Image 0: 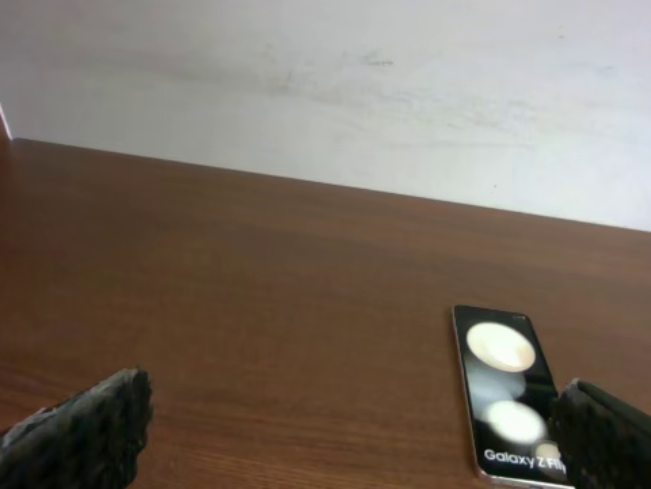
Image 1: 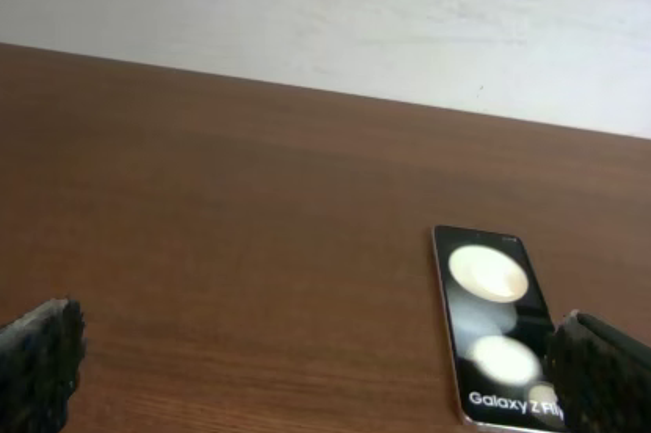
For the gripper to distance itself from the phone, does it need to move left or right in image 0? left
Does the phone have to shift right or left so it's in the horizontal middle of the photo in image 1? left
